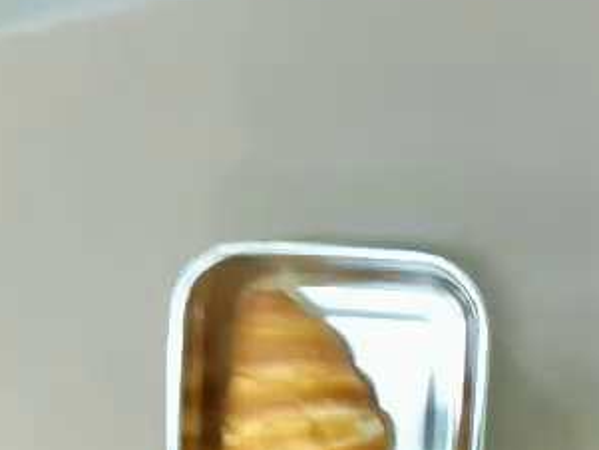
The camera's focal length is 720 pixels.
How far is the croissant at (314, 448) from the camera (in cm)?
30.9
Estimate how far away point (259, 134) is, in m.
0.338
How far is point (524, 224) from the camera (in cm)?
31.1
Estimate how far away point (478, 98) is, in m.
0.314
